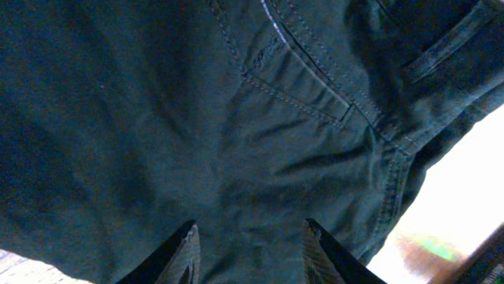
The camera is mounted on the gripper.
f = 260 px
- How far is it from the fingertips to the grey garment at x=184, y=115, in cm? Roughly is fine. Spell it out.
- eight centimetres
